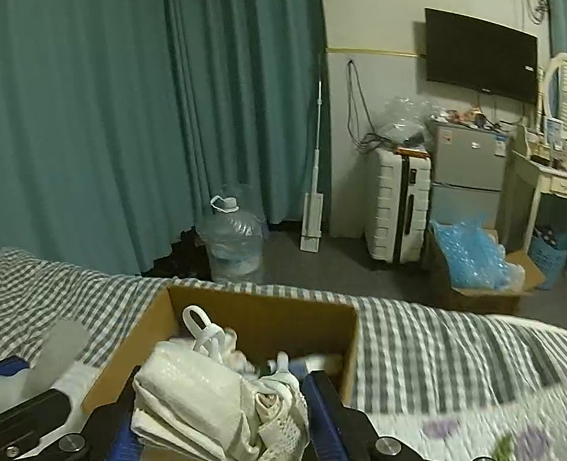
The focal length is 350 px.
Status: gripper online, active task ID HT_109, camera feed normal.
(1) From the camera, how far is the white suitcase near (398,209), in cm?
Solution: I'd estimate 171.0 centimetres.
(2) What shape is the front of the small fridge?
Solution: Rectangular
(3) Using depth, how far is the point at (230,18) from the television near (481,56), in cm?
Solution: I get 145.7 centimetres.
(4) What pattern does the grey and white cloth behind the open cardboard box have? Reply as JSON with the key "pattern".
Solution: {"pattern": "checked"}
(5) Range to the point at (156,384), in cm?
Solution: Approximately 8.9 centimetres.
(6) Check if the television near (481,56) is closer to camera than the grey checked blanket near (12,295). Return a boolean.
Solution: false
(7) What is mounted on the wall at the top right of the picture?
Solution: A flat-screen television
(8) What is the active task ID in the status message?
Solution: HT_109
